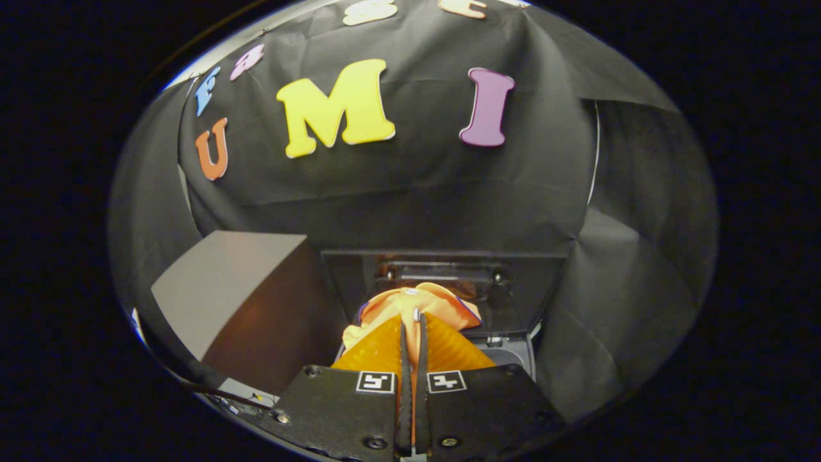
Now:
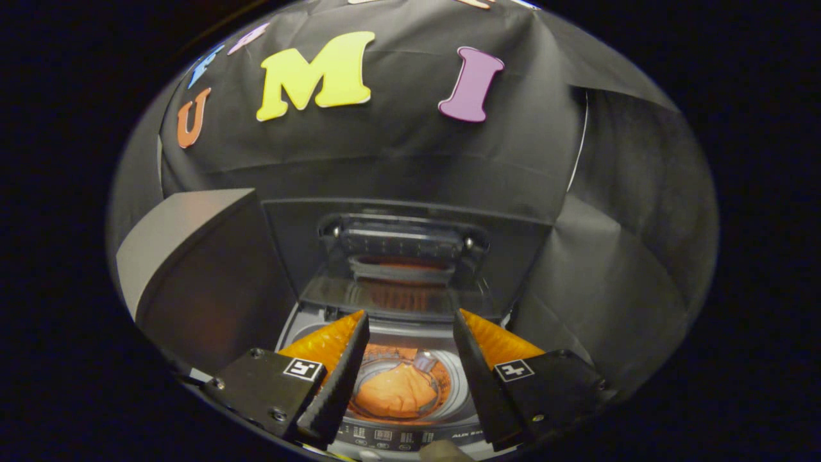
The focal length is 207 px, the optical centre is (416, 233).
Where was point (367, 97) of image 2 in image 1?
[392, 133]
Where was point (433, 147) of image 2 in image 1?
[459, 175]
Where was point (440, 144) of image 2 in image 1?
[466, 171]
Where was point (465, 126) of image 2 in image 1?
[486, 150]
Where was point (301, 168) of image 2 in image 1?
[337, 202]
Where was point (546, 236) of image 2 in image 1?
[570, 251]
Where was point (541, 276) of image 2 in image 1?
[568, 287]
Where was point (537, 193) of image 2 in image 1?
[559, 210]
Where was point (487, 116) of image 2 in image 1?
[505, 139]
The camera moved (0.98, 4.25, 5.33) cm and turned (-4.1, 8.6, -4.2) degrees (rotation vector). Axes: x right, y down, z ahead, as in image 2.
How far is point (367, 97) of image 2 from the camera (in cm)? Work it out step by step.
Match in image 1: (392, 133)
Lens distortion: too large to triangulate
Depth ≈ 40.7 cm
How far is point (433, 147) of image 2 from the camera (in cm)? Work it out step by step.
Match in image 1: (459, 175)
Lens distortion: too large to triangulate
Depth ≈ 53.0 cm
